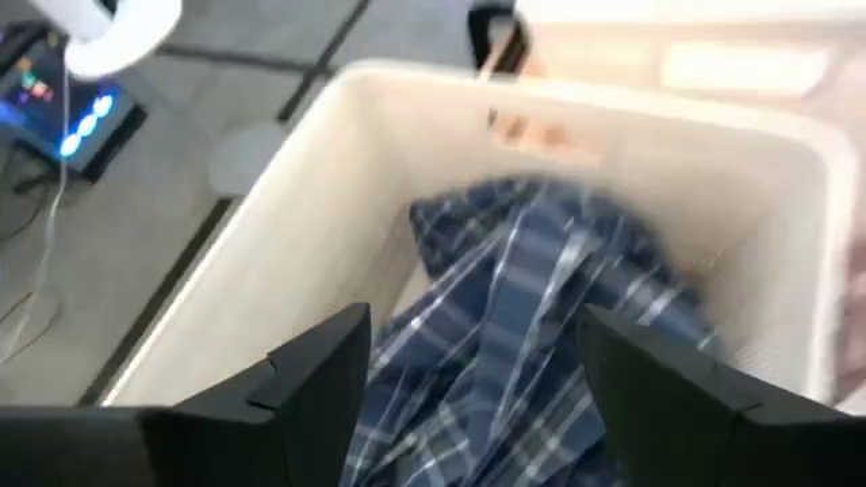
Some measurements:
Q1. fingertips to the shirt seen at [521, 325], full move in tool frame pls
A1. right by 3.8cm / down by 7.2cm / forward by 12.5cm

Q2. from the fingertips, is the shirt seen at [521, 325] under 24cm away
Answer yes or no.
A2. yes

